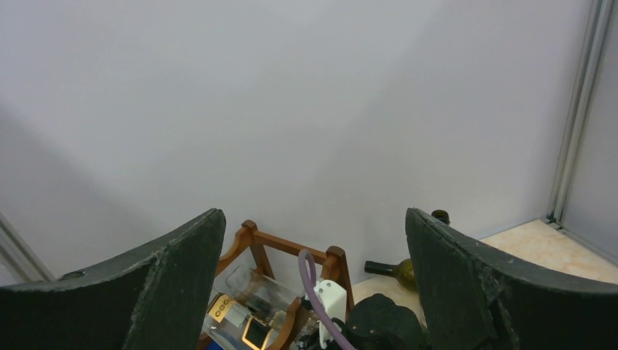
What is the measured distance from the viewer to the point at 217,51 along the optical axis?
51.9cm

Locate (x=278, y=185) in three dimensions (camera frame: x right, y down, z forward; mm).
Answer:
(-74, 21, 648)

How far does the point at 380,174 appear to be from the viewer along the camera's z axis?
698 mm

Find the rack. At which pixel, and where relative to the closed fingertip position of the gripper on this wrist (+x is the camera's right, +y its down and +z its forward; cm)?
(280, 241), offset (-6.3, 10.7, 45.1)

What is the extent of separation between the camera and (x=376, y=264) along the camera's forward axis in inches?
30.48

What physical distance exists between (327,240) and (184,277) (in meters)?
0.65

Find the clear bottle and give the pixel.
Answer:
(251, 307)

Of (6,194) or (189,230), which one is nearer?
(189,230)

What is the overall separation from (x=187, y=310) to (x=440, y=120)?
0.67 m

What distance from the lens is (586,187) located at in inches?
30.98

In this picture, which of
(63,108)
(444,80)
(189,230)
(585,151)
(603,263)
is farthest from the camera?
(585,151)

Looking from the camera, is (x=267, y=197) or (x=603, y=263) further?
(x=603, y=263)

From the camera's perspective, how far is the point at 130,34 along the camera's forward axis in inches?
18.84

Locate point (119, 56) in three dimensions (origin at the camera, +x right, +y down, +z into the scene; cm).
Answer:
(-30.4, -18.5, 48.6)

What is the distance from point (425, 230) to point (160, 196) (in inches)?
22.72

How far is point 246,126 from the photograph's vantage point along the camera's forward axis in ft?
1.91

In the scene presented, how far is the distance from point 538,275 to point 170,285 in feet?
0.32

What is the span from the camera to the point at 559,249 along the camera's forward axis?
2.517 ft

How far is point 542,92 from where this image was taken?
2.345ft
